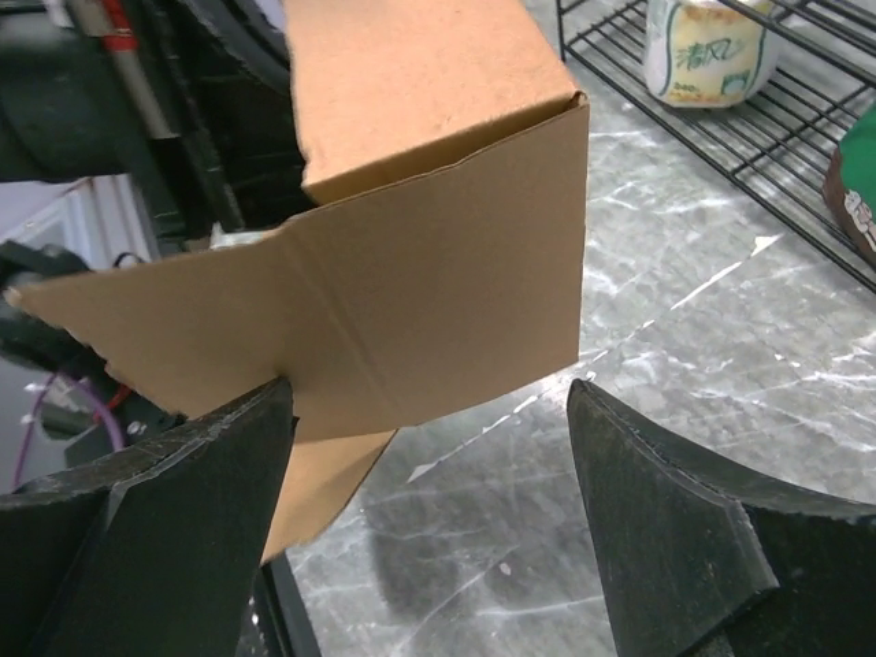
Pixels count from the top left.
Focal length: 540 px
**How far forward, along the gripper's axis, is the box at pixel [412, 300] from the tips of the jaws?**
1.1 centimeters

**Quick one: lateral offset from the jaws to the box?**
left by 0.4 centimeters

